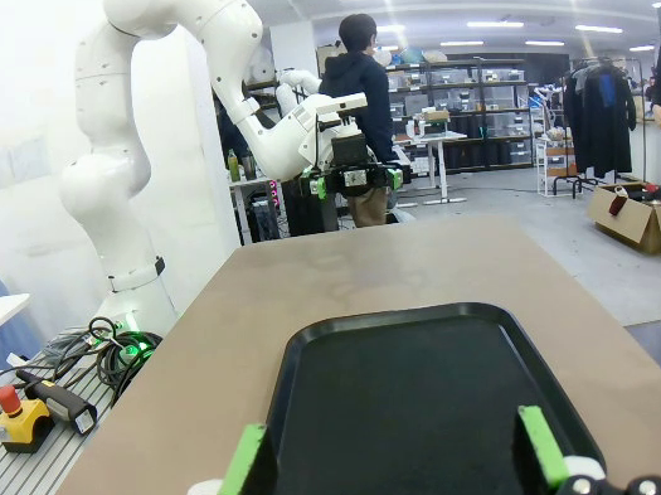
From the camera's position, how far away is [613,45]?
5.279 m

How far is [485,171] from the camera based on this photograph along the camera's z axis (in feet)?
18.842

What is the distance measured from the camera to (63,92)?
1812 millimetres

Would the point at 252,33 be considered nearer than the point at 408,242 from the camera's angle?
Yes

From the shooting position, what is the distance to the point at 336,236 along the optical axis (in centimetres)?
95.4

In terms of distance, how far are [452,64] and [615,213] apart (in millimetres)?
3328

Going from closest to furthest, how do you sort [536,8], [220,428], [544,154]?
[220,428]
[544,154]
[536,8]

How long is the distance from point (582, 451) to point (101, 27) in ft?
2.940

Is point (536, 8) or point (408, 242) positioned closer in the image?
point (408, 242)

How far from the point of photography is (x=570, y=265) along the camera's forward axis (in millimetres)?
2705

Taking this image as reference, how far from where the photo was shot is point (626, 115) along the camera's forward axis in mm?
3391

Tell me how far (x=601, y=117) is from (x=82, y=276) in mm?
4130

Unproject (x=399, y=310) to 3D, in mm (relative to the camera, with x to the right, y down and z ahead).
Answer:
(87, 78, 567)

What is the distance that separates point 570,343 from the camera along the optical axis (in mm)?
411

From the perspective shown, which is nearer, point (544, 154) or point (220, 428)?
point (220, 428)

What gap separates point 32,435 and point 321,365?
1.632 feet

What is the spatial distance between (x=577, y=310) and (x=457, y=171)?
563.4 cm

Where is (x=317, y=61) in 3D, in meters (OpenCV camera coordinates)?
(-0.177, -2.429, 5.663)

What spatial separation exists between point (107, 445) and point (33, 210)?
206.3cm

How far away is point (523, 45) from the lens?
17.726 feet

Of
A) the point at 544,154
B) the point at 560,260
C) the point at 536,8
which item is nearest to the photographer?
the point at 560,260

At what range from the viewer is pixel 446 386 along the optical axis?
392 millimetres

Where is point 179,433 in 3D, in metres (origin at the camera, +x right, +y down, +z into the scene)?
(-0.145, 0.174, 0.396)
